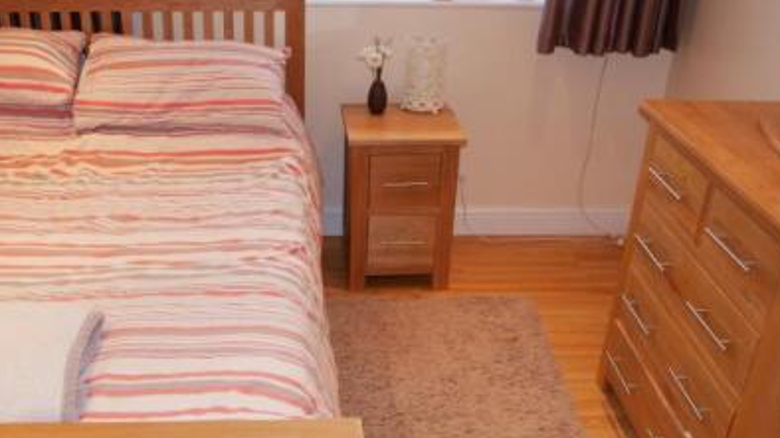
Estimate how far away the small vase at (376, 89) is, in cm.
301.2
